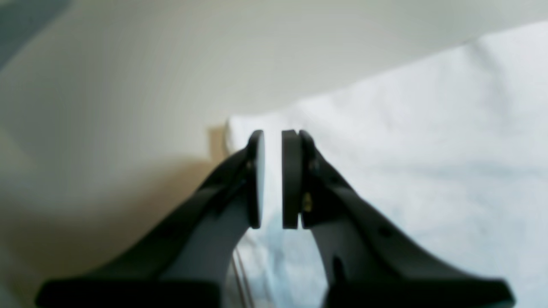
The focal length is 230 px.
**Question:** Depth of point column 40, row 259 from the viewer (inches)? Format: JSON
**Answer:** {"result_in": 6.8}

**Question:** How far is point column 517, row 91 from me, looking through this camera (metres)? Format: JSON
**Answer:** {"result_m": 0.155}

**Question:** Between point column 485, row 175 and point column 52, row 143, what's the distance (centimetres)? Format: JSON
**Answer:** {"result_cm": 31.8}

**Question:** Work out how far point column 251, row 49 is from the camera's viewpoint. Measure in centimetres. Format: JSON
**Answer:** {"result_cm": 17.5}

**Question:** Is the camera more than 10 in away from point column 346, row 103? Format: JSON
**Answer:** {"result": false}

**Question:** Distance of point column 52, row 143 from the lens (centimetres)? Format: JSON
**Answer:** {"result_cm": 18.2}

